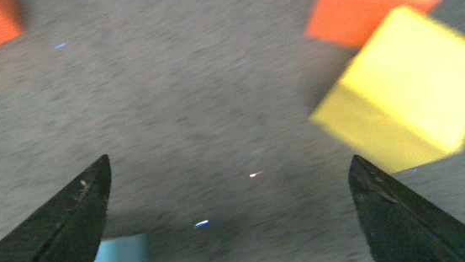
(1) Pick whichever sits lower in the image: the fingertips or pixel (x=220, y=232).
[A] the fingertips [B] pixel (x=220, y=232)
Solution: [B] pixel (x=220, y=232)
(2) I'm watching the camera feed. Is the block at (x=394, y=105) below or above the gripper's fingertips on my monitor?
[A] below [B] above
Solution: [B] above
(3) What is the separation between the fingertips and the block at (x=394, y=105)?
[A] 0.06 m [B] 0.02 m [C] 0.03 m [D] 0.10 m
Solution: [D] 0.10 m
